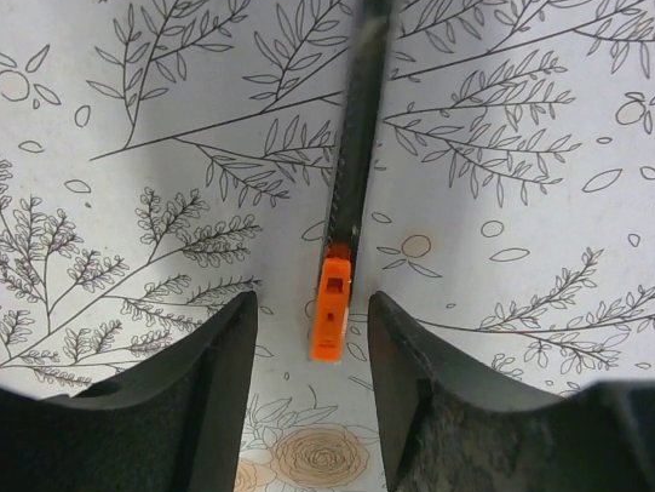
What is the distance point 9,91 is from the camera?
0.381 feet

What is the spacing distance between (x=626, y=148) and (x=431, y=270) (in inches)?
2.43

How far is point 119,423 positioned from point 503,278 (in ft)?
0.418

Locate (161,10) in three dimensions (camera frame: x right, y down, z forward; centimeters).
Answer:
(-3.9, -5.5, 10.8)

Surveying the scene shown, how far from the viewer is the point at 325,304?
0.472 ft

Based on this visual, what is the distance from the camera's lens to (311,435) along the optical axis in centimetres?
18.3

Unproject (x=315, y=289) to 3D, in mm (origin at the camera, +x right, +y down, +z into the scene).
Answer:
(-4, 13, 148)

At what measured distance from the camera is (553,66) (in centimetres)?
11.7

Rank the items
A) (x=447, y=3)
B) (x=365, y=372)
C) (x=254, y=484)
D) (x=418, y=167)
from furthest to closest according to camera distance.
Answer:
(x=254, y=484) → (x=365, y=372) → (x=418, y=167) → (x=447, y=3)

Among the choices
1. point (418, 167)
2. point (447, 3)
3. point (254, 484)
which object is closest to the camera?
point (447, 3)

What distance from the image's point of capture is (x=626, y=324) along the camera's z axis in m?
0.158

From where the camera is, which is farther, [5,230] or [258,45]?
[5,230]

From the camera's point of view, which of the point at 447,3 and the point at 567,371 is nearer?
the point at 447,3

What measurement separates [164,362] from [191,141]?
6.2 cm

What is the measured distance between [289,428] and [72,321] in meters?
0.087

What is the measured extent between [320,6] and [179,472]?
0.325ft

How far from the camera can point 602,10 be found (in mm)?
111

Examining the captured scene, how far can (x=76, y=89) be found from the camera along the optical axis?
0.382 ft

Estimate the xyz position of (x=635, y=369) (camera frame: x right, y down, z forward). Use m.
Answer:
(0.108, 0.043, 0.168)

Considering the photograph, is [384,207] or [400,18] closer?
[400,18]

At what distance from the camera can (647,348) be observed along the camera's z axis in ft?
0.538

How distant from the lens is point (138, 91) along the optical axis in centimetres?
11.7

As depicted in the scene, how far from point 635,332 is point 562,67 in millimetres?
96
